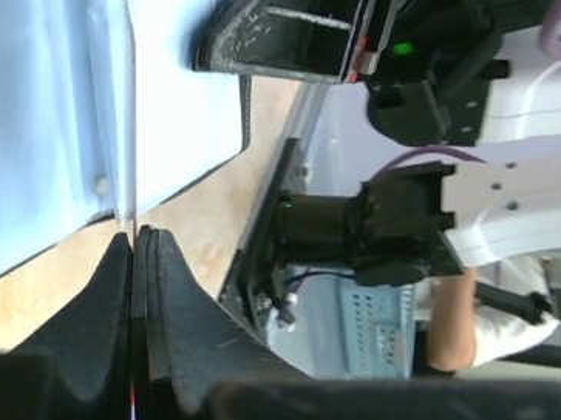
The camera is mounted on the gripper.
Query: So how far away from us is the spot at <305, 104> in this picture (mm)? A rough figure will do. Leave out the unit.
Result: 724
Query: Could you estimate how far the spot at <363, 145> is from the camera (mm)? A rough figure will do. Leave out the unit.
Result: 916
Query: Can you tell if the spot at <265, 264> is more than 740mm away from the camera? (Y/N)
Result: N.
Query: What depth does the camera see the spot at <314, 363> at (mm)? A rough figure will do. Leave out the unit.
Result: 808
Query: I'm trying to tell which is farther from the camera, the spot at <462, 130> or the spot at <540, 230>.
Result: spot at <540, 230>
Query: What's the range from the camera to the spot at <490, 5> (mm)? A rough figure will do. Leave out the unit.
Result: 345
